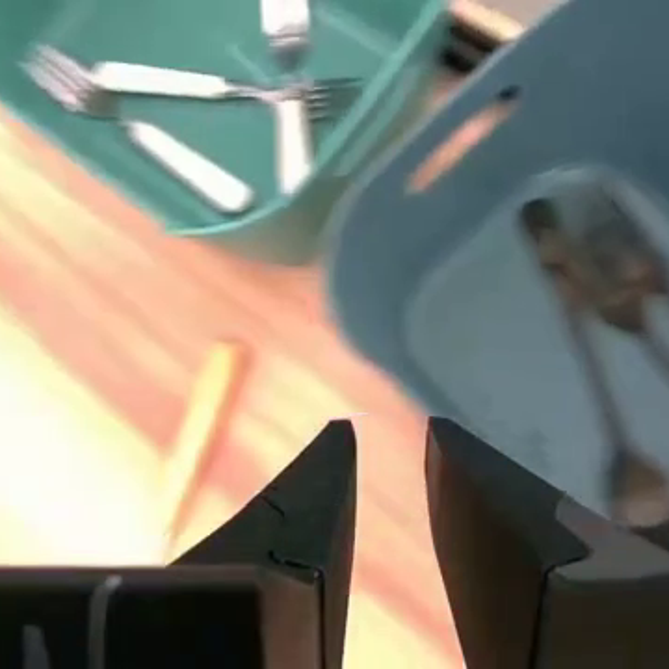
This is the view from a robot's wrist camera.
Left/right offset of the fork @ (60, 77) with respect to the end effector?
18.7 centimetres left, approximately.
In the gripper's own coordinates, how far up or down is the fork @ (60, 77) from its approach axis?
Nudge it 7.7 centimetres up.
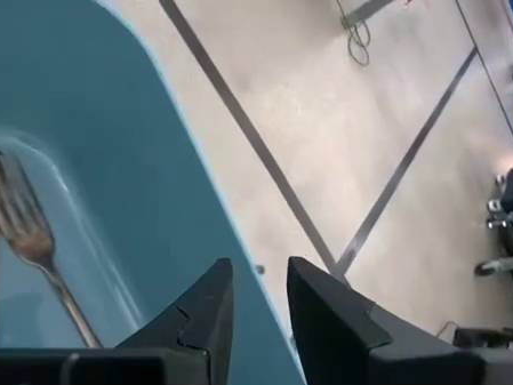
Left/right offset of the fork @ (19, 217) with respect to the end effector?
14.0 centimetres left, approximately.
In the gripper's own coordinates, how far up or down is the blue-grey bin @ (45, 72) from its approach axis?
Nudge it 5.4 centimetres up.
